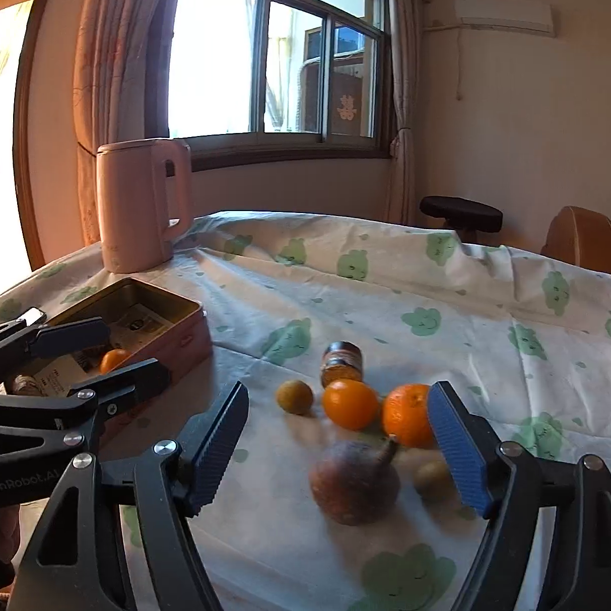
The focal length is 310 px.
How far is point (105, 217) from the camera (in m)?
0.385
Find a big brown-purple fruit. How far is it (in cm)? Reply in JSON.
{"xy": [355, 483], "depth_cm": 13.1}
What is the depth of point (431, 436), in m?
0.181
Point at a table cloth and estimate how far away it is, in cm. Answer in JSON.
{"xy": [484, 319], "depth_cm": 34.1}
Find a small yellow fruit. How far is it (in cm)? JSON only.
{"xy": [296, 396], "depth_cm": 21.2}
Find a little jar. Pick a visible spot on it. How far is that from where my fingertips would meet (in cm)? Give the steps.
Where the fingertips would meet: pixel (338, 388), depth ≈ 12.9 cm
Little jar: pixel (343, 362), depth ≈ 22.6 cm
Forward = object depth - fingertip depth = 22.6 - 12.9 = 9.7 cm
Right of the fingertips ≈ 0.4 cm
Down from the fingertips ≈ 0.7 cm
Total distance = √(forward² + right² + down²) = √(9.7² + 0.4² + 0.7²) = 9.7 cm
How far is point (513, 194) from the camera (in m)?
2.001
